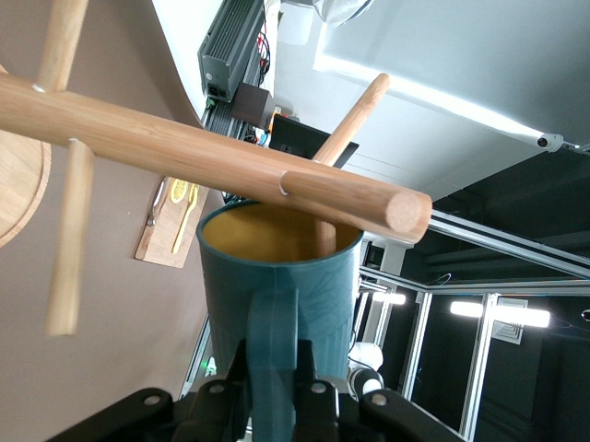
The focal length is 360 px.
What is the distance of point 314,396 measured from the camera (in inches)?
4.43

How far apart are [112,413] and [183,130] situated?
0.353 ft

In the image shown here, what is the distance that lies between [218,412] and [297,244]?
115 millimetres

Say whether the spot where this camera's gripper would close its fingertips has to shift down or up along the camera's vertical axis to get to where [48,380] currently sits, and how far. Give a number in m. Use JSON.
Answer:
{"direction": "down", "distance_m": 0.141}

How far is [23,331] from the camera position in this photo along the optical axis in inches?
14.86

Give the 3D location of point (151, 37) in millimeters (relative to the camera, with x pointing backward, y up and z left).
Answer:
(-462, 245, 190)

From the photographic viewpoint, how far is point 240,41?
67.6cm

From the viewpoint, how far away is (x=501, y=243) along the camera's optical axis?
0.839 m

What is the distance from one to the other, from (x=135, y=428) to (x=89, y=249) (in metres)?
0.433

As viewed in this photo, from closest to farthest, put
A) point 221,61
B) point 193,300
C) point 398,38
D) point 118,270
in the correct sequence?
point 118,270 < point 221,61 < point 193,300 < point 398,38

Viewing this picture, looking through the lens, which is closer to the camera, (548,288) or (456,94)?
(548,288)

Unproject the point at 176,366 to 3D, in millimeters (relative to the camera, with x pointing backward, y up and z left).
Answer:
(-1474, -590, 503)

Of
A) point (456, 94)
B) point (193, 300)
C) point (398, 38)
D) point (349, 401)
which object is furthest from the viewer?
point (456, 94)

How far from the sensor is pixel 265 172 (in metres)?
0.156

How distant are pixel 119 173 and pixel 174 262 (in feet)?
1.307

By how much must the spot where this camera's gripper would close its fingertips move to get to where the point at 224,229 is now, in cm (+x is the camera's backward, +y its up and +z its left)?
(-2.7, 6.0, 2.9)

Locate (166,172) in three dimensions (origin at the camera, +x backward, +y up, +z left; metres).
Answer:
(-0.156, 0.023, 0.057)

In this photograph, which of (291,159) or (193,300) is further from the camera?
(193,300)

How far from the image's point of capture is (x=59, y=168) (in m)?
0.356

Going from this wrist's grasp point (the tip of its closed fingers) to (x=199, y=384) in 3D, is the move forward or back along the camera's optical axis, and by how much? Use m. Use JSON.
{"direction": "back", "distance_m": 0.042}

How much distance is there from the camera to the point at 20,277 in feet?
1.139

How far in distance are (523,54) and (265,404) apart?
3066 mm

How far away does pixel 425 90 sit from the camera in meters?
2.978

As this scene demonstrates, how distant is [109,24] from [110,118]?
299 mm

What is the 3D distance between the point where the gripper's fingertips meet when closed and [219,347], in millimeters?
30

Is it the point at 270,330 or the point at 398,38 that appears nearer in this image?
the point at 270,330

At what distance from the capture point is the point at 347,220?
0.165m
